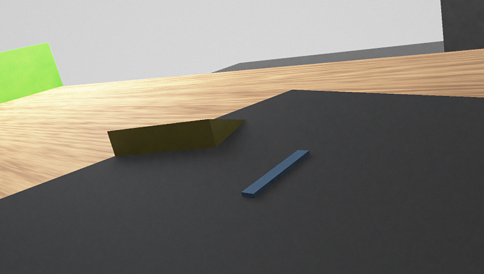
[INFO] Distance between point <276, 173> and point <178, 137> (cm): 13.7
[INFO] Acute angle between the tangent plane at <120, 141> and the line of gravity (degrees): 0
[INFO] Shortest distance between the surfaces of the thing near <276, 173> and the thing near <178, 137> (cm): 9.0
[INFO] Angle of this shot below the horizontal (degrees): 16
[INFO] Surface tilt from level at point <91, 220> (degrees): 0
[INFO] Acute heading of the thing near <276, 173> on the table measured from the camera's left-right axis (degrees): 52
